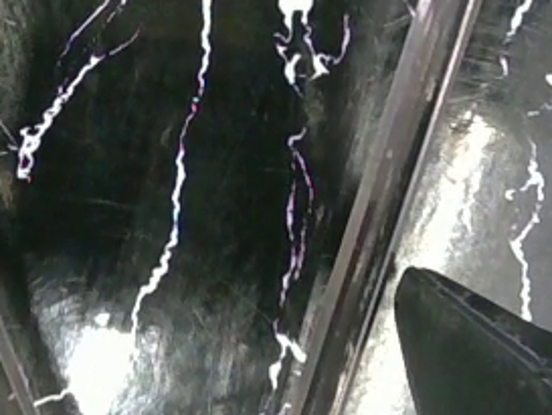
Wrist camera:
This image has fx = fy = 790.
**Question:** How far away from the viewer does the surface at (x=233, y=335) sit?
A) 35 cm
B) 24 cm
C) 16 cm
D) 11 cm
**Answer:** C)

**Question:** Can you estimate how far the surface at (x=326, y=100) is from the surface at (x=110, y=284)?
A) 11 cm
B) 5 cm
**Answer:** B)

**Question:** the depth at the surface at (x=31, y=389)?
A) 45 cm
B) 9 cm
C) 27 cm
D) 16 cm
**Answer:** D)

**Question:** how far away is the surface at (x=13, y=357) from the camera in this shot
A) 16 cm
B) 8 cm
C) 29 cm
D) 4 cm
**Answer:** A)

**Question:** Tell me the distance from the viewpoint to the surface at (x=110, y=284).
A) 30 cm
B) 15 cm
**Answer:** B)

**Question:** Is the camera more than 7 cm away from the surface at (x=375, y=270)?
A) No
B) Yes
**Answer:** B)

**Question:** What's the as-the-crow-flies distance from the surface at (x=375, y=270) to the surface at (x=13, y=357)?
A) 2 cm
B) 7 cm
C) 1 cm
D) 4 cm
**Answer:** B)

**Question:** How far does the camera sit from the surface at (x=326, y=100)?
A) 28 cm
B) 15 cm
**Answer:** B)

